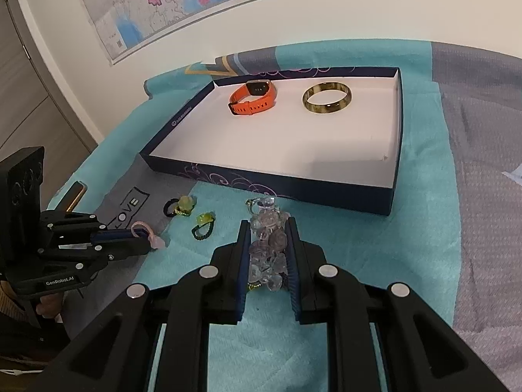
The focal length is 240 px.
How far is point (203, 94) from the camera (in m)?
0.372
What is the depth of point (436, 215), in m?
0.139
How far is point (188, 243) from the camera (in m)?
0.199
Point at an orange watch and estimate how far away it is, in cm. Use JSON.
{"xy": [255, 88], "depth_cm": 33.8}
